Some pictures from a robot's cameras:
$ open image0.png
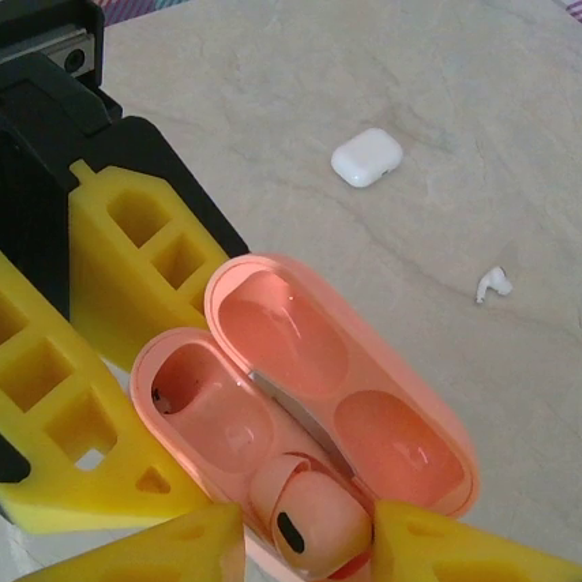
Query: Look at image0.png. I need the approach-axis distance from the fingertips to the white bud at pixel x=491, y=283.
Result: 0.316 m
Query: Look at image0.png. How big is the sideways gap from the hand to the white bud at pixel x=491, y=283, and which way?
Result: Right 0.146 m
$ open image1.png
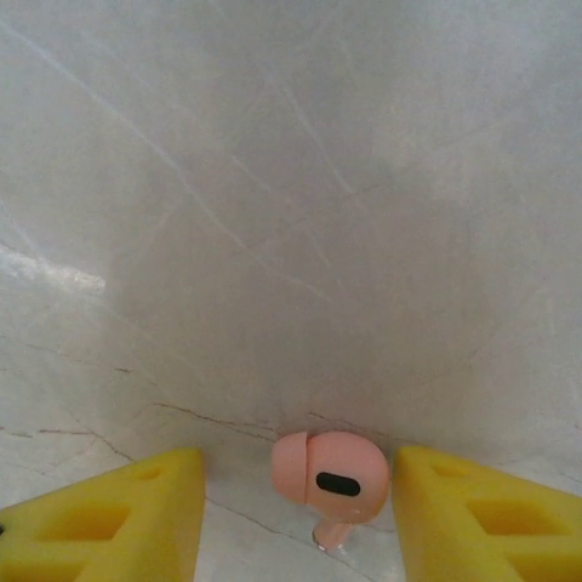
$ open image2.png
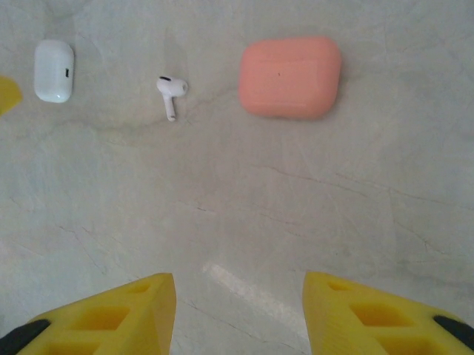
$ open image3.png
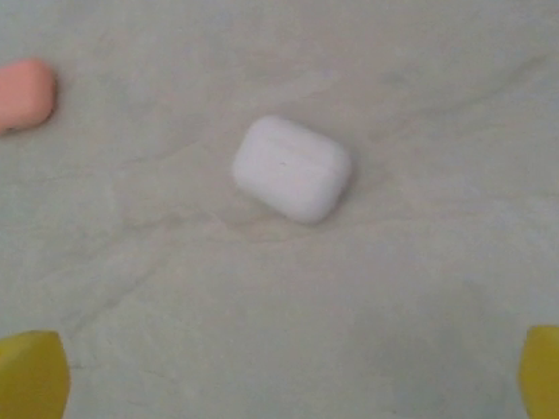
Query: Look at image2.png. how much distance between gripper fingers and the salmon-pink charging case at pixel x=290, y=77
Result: 0.117 m
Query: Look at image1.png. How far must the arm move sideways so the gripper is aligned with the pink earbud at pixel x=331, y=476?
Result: Right 0.006 m
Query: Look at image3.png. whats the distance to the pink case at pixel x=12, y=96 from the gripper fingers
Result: 0.304 m
